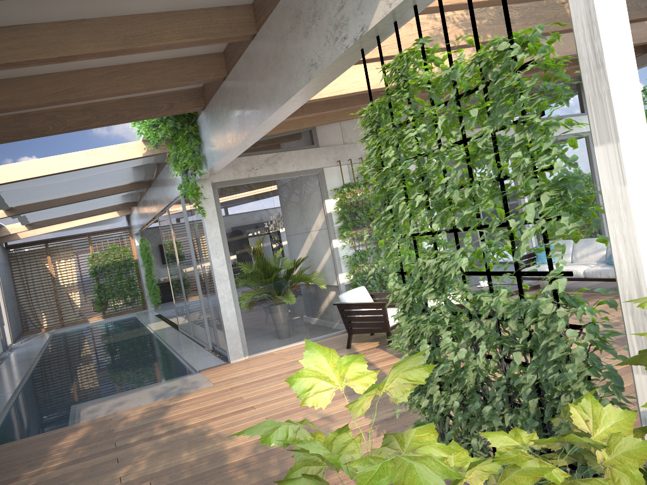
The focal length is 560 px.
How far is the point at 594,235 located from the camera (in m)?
11.2

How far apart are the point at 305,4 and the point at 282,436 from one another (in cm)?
347

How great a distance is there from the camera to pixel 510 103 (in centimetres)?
240

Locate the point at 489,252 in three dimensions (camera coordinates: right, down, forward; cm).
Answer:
(75, 4, 253)

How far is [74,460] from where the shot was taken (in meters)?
5.15

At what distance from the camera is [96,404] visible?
23.6ft

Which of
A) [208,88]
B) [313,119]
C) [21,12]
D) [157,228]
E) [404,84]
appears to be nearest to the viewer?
[404,84]

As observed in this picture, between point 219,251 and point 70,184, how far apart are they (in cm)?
473

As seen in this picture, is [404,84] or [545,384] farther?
[404,84]

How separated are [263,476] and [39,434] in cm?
392

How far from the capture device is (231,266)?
8.29m

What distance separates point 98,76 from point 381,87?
3.23 m

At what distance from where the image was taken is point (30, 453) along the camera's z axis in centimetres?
563

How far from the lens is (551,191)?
2209mm

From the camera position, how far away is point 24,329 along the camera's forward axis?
1968cm

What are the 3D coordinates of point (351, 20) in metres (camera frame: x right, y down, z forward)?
(0.16, -1.28, 3.23)

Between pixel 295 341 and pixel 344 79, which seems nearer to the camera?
pixel 344 79

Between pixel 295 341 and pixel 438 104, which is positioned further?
pixel 295 341

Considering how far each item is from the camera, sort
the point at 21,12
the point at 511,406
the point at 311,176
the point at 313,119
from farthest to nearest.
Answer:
the point at 311,176 → the point at 313,119 → the point at 21,12 → the point at 511,406

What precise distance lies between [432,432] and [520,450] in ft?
1.36

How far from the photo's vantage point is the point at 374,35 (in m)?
3.19

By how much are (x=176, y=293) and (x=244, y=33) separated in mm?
8552

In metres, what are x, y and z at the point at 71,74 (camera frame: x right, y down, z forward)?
(-2.35, -1.57, 5.23)
